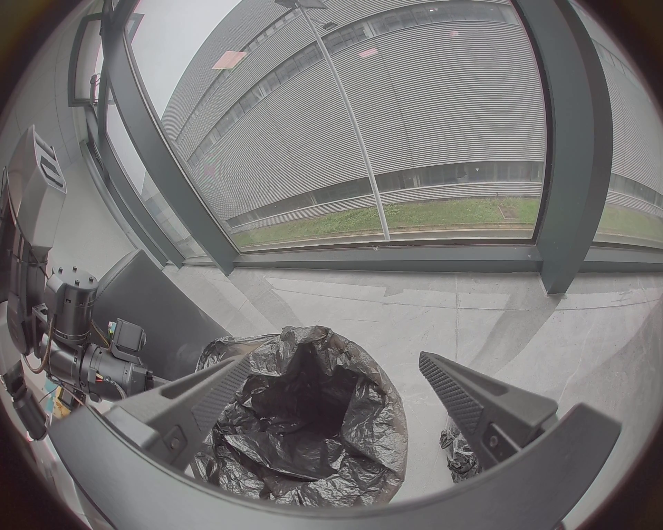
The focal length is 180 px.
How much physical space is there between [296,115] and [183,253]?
88.76 inches

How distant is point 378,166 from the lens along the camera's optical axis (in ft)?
1.461

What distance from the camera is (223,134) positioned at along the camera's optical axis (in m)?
0.536

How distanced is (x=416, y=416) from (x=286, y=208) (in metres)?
0.755

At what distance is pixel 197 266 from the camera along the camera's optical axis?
1.569 metres

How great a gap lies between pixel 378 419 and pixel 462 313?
1.239 ft

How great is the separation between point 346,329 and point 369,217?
355mm

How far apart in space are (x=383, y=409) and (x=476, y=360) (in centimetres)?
31.2

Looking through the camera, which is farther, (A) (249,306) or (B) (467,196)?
(A) (249,306)

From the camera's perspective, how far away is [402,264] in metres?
0.538

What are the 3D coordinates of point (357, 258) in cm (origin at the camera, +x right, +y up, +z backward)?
(9.4, 2.6, -61.7)

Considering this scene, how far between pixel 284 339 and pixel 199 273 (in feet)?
5.230

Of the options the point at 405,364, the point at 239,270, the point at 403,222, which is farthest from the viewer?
the point at 239,270

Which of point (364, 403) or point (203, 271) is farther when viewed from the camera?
point (203, 271)

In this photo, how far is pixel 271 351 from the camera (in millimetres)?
200

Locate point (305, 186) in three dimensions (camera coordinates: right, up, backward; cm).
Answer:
(-8.5, 27.4, -58.4)

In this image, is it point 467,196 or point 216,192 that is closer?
point 467,196

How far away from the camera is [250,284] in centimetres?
86.4

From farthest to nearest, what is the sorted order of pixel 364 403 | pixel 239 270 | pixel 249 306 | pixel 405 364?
pixel 239 270, pixel 249 306, pixel 405 364, pixel 364 403

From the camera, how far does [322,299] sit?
0.600 m

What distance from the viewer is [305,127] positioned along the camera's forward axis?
438 mm

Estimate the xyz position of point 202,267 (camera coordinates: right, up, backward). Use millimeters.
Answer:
(-1197, -11, -1466)

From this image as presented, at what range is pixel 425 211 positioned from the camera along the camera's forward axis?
1.560 ft
